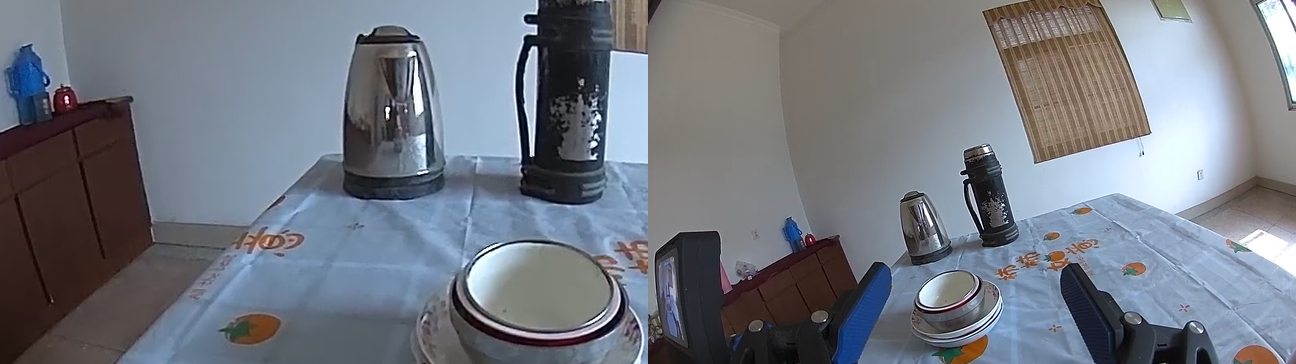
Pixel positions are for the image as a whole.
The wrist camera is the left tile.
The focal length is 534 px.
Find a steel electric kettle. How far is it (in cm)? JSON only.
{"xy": [392, 115], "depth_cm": 75.8}
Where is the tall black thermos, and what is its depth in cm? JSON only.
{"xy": [566, 90], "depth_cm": 69.1}
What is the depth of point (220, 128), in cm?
229.8
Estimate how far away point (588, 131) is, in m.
0.711
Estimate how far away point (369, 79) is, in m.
0.739
